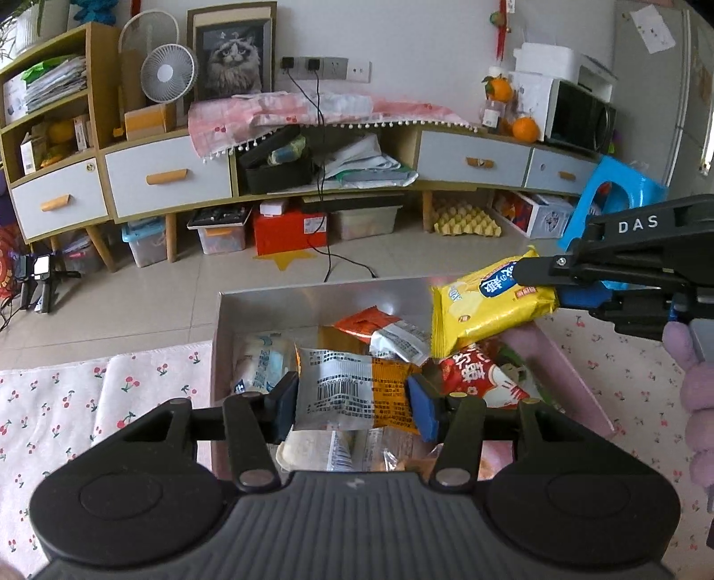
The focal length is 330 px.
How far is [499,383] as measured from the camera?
0.170 meters

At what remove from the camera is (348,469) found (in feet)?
0.487

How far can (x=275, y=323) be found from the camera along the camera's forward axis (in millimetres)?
265

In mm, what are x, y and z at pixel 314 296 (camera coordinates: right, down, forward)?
(-31, -5, 266)

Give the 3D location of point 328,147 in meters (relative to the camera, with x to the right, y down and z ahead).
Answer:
(-0.079, -0.480, 0.946)

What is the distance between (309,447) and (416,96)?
4.094ft

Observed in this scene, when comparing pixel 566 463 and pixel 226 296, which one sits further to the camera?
pixel 226 296

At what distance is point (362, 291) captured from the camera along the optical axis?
276 mm

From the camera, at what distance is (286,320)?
0.878ft

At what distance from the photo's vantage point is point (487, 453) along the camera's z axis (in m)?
0.143

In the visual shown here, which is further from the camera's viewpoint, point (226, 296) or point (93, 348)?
point (93, 348)

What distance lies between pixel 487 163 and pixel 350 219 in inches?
20.01

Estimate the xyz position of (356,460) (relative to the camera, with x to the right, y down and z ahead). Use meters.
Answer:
(0.001, 0.080, 0.157)

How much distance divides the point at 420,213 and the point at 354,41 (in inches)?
27.08

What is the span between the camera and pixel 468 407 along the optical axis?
9.1 cm

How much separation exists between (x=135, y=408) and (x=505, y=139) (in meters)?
1.201

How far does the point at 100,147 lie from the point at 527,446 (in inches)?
40.21

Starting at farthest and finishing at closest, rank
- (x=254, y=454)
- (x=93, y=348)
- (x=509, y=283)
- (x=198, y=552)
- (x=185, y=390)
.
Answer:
(x=93, y=348) → (x=185, y=390) → (x=509, y=283) → (x=254, y=454) → (x=198, y=552)

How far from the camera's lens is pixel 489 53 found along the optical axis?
3.157ft

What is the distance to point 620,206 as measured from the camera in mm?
1063

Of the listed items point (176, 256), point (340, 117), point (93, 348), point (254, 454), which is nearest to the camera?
point (254, 454)

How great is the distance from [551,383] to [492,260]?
0.905 meters

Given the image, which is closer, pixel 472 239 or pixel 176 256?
pixel 176 256
